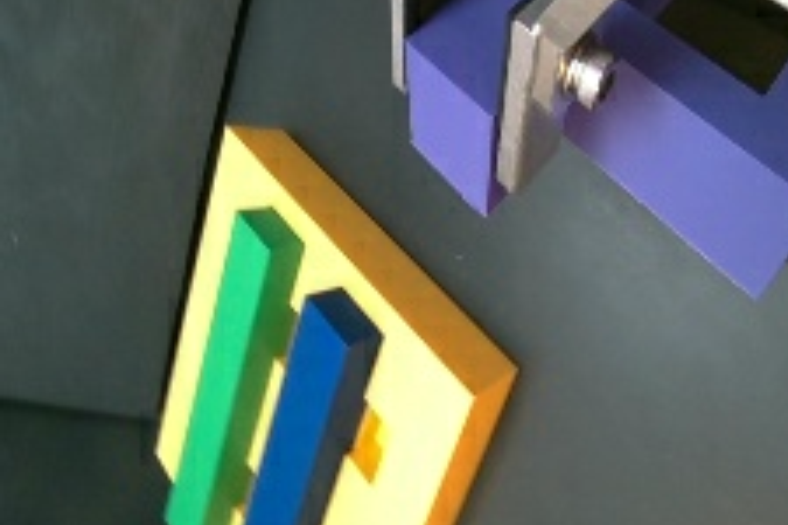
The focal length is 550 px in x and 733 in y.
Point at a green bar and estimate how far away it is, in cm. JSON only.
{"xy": [253, 316], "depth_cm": 33.3}
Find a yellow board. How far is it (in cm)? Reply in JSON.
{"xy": [436, 393], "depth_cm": 28.9}
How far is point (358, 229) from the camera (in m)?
0.357
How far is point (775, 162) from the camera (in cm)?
12.9
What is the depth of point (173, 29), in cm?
43.5
